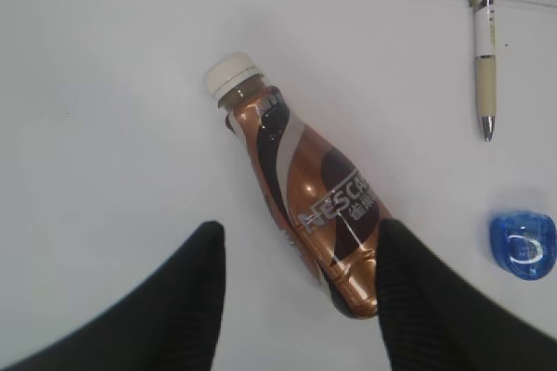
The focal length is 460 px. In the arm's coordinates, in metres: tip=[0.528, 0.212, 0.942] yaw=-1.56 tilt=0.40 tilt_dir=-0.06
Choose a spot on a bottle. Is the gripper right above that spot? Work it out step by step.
Bottle: pixel (323, 204)
Going straight down, the gripper lands at: (289, 198)
Gap right in the picture ≈ 0.017 m
Gap up in the picture ≈ -0.002 m
Picture right, in the arm's axes = (cos(yaw), sin(yaw)) = (cos(-1.56), sin(-1.56)) = (0.011, -1.000)
Picture up, in the arm's axes = (-sin(yaw), cos(yaw)) = (1.000, 0.011)
Move = gap right × picture right + gap up × picture up = 0.017 × (0.011, -1.000) + (-0.002) × (1.000, 0.011) = (-0.002, -0.017) m
Goal = tip + move = (0.528, 0.212) + (-0.002, -0.017) = (0.526, 0.195) m
Length of the move = √((-0.002)² + (-0.017)²) = 0.017 m
Lined up (within 0.02 m)? 0.017 < 0.02, so yes
